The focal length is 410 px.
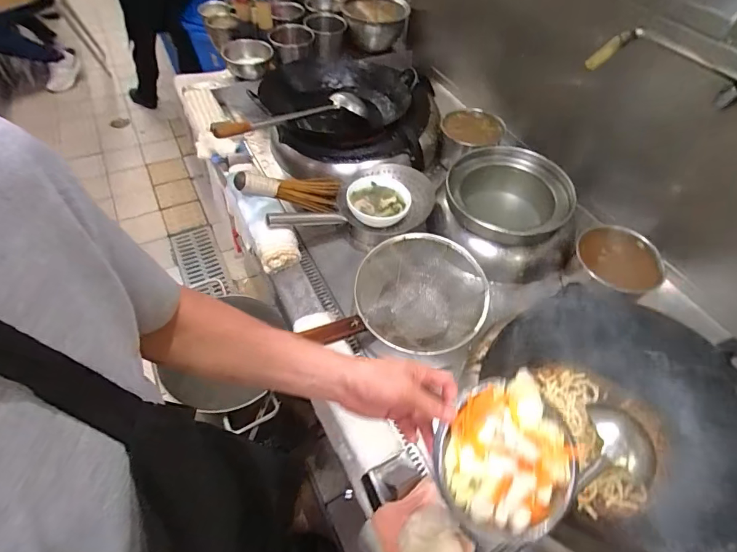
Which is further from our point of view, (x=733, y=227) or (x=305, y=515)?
(x=305, y=515)

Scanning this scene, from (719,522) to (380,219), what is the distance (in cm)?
82.7

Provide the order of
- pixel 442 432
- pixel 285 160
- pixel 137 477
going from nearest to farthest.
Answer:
1. pixel 137 477
2. pixel 442 432
3. pixel 285 160

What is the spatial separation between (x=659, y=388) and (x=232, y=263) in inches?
66.97

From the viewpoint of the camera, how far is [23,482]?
21.6cm

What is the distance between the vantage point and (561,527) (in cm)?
65.3

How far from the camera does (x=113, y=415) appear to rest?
26.7cm

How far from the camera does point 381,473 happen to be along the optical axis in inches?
27.58

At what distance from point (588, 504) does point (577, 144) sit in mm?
1182

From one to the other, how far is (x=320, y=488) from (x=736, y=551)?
1076mm

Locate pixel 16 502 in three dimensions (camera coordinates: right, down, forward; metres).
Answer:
(-0.180, 0.116, 0.212)

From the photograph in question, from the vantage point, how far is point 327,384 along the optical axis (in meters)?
0.48

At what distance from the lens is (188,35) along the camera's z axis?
7.246ft

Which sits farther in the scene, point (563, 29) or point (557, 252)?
point (563, 29)

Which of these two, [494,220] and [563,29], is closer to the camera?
[494,220]

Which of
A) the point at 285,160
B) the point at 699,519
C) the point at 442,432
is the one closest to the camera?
the point at 442,432

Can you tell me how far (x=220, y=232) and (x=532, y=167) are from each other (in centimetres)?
145.5

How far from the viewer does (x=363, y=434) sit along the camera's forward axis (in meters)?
0.71

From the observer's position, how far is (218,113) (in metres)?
1.34

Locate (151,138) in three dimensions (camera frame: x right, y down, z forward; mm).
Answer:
(-1286, -819, 2461)

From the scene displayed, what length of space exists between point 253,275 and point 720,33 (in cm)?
167.0

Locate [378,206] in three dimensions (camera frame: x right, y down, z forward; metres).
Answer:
(0.027, -0.183, 1.089)

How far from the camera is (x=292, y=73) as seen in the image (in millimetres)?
1385
